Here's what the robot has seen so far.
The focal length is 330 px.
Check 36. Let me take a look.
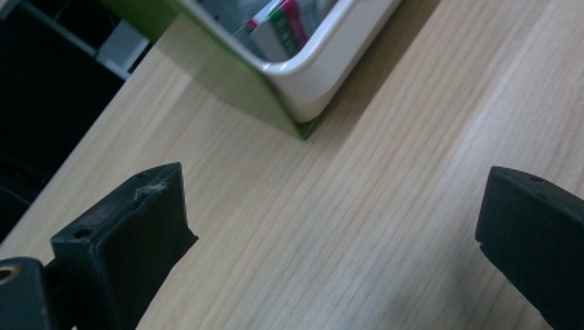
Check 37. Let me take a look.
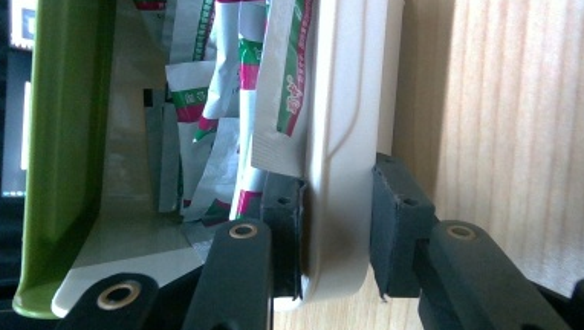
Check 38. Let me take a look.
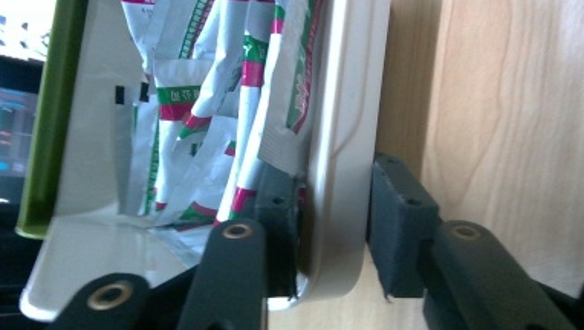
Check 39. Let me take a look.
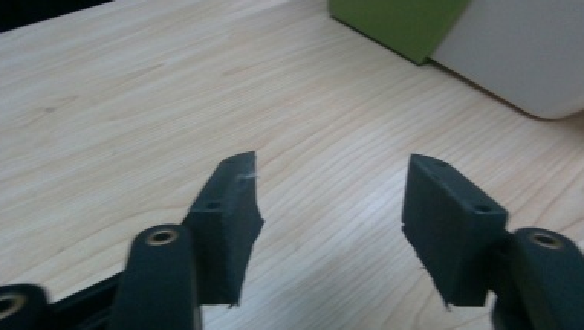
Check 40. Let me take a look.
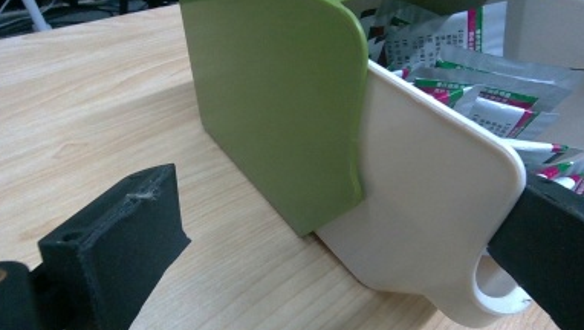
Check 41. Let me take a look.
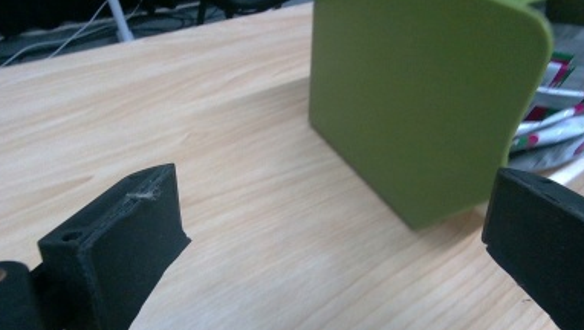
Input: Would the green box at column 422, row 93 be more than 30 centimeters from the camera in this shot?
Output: Nope
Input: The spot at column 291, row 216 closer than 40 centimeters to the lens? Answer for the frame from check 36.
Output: Yep
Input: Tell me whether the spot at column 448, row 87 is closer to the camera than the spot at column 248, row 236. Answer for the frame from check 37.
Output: Nope
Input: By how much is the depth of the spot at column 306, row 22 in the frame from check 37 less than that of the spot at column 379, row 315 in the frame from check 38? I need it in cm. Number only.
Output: 3.9
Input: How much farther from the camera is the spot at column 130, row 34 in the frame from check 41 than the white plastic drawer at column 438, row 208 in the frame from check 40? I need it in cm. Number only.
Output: 155.1
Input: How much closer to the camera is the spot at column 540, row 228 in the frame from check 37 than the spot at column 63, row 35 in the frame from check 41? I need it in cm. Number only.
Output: 161.7
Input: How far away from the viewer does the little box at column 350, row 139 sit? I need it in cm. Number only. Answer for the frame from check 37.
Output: 8.9
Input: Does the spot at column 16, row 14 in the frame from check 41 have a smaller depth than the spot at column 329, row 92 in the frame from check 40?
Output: Nope
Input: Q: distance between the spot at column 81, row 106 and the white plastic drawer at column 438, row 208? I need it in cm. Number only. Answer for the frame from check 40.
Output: 27.3
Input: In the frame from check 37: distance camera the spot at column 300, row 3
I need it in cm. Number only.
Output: 9.2
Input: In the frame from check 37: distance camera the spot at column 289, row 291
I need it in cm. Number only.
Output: 8.2
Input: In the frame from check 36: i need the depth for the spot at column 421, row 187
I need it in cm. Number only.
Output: 14.0
